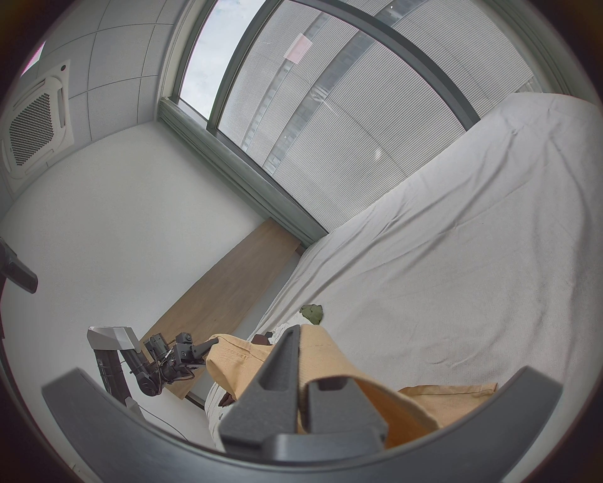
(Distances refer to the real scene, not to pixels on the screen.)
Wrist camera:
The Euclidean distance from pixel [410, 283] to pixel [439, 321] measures 129 millimeters.
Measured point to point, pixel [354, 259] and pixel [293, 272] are 714 millimeters apart.
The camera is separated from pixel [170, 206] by 1099 millimeters.
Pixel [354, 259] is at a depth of 648 millimeters.
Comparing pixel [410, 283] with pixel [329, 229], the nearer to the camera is pixel [410, 283].
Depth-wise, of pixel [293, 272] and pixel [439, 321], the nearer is pixel [439, 321].
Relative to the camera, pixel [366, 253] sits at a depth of 612 millimeters.
